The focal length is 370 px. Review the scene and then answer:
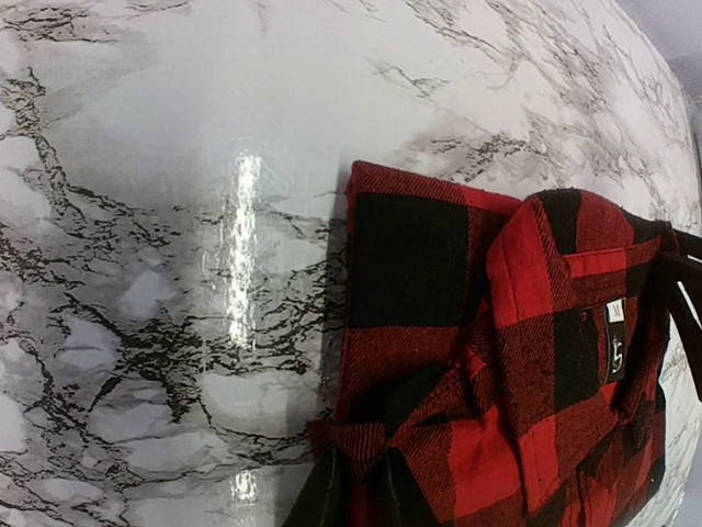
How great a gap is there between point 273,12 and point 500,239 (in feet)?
0.357

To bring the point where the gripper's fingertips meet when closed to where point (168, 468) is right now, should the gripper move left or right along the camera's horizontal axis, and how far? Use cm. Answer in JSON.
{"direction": "left", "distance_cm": 6.0}

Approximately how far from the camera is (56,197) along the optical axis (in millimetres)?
80

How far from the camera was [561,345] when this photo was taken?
0.106m

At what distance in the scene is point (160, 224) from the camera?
94mm

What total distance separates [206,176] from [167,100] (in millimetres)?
28

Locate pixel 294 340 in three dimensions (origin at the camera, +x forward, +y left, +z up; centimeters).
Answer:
(11.2, 2.0, -2.2)

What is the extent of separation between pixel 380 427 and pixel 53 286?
0.324ft

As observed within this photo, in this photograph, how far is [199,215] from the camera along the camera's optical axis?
0.325ft

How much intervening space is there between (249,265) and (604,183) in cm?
21.8

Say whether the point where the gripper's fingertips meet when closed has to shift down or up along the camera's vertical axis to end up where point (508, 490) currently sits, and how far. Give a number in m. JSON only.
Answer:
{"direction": "down", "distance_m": 0.023}

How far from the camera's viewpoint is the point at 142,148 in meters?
0.091

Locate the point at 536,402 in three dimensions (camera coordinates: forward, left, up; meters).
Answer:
(0.107, -0.059, -0.043)

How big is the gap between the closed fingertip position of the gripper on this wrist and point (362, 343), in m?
0.034

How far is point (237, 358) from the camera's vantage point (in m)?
0.104

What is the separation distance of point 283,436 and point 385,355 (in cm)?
4.4

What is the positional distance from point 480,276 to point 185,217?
90mm

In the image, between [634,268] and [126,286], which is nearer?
[126,286]

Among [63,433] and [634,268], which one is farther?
[634,268]

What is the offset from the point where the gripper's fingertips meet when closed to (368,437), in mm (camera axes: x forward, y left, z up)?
(-7, -2, 12)

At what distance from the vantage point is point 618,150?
209 millimetres

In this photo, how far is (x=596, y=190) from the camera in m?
0.191

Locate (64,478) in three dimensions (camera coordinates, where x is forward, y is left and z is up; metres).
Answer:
(0.078, 0.092, -0.065)

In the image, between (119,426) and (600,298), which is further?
(600,298)

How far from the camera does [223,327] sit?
103 mm
